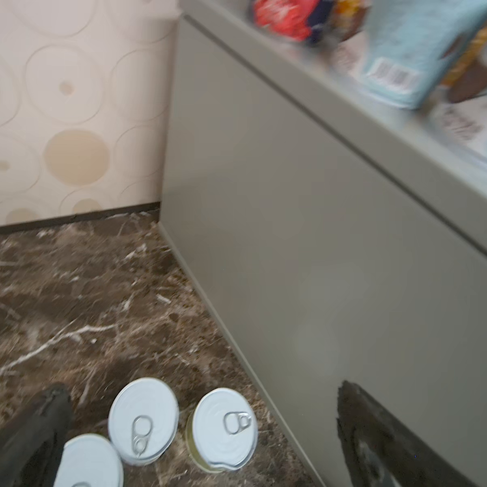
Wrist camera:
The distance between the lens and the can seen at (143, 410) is 12.0 inches.
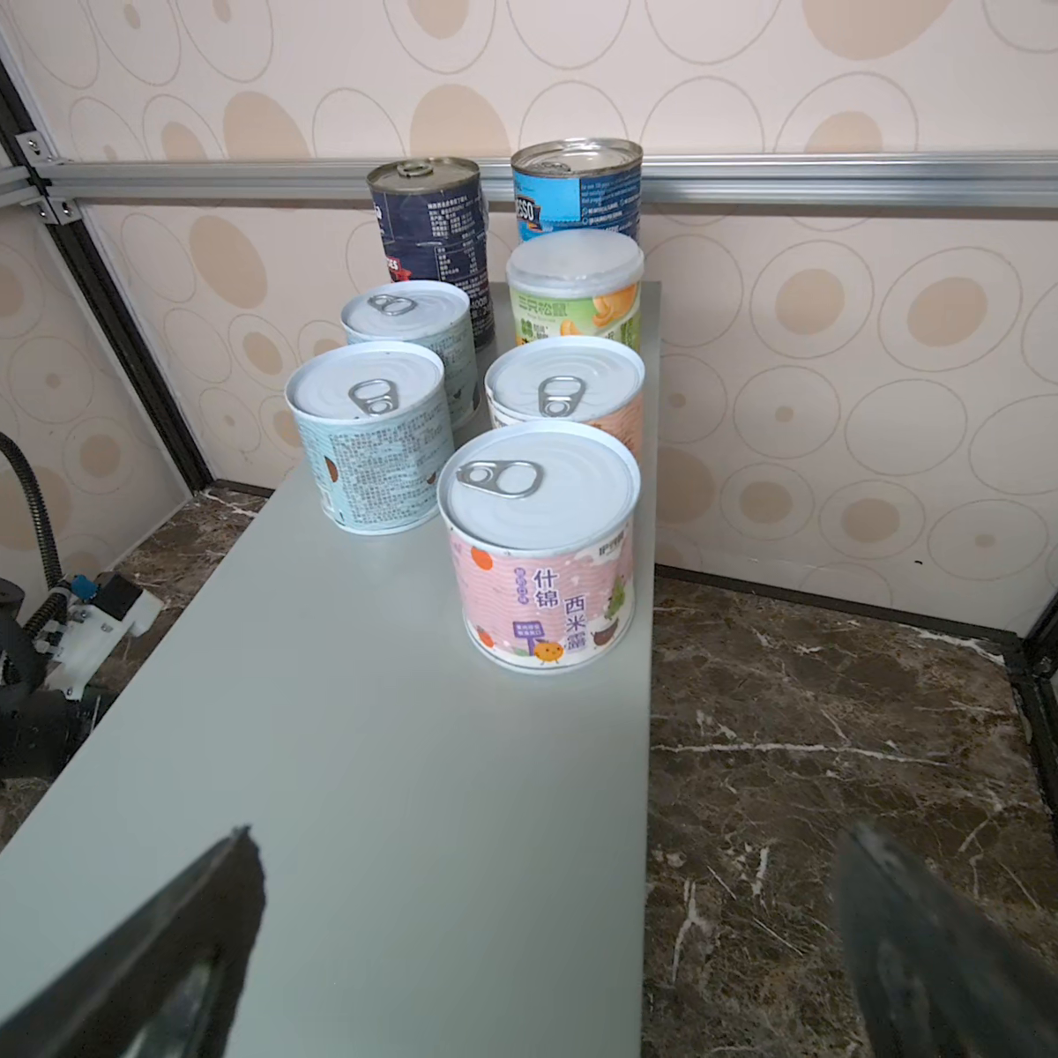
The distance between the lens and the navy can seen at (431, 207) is 14.4 inches.
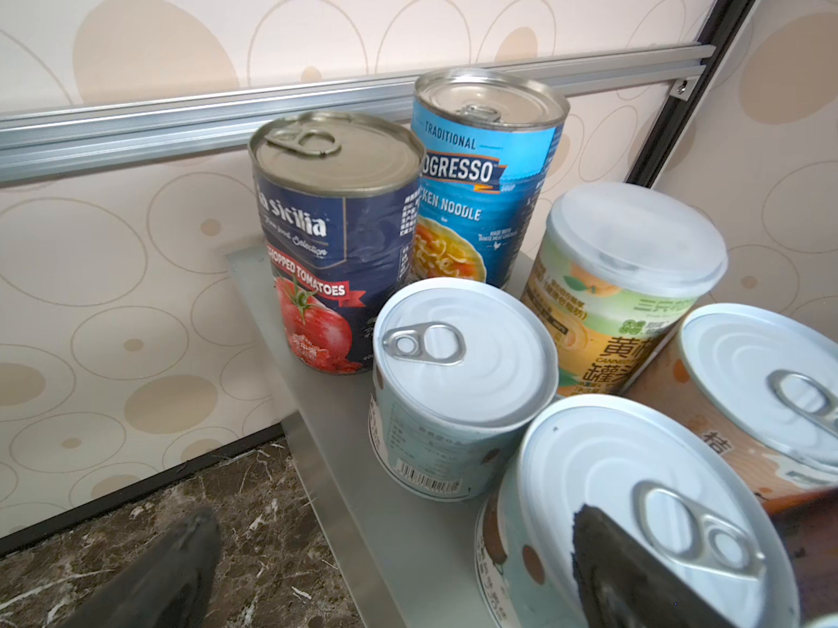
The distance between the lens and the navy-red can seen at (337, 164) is 5.8 inches.
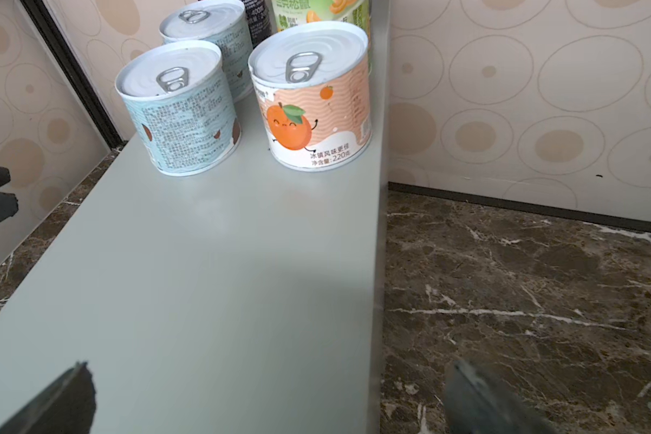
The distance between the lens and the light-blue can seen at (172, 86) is 9.2 inches.
